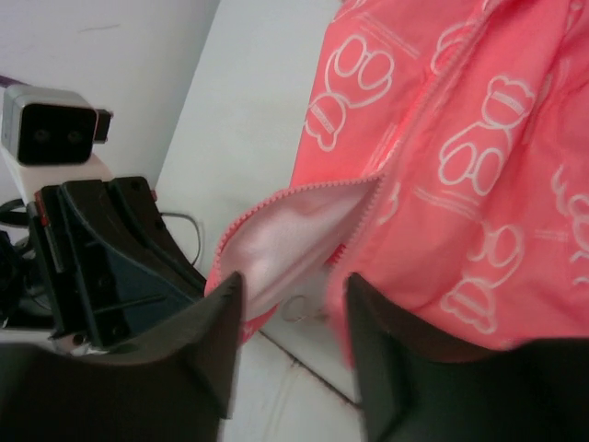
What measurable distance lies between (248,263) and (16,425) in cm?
13.9

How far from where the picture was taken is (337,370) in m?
0.301

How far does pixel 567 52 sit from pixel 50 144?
0.993 ft

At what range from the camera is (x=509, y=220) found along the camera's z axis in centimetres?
21.1

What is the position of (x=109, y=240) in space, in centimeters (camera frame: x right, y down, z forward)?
(-10.2, 0.9, 19.3)

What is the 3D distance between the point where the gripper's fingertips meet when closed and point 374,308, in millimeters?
52

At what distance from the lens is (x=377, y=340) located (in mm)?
90

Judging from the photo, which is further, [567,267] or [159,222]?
[159,222]

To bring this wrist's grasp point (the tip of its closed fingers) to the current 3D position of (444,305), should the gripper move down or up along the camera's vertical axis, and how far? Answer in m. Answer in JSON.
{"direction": "down", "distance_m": 0.026}

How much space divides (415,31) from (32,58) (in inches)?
26.09

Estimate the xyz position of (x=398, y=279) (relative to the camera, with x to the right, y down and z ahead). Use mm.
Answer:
(59, 33, 214)

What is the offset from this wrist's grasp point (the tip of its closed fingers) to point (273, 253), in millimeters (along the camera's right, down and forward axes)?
(-10, -9, 26)

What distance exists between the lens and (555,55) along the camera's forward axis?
0.199m

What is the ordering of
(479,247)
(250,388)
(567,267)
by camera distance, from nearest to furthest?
(567,267) → (479,247) → (250,388)

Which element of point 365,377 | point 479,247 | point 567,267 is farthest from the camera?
point 479,247

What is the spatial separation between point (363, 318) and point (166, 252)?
0.453ft

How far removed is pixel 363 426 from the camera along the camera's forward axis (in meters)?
0.271

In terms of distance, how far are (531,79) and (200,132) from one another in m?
0.512

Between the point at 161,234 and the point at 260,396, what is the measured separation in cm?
21.6

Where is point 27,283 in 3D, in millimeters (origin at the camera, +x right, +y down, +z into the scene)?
(-193, 42, 254)

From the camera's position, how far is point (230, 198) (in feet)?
1.605

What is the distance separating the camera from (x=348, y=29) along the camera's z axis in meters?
0.226

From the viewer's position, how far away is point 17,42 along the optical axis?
588 mm

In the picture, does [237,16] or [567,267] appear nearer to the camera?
[567,267]

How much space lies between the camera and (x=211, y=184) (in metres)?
0.537

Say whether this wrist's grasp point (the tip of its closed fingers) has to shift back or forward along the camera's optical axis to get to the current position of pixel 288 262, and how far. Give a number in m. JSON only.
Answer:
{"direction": "forward", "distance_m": 0.029}
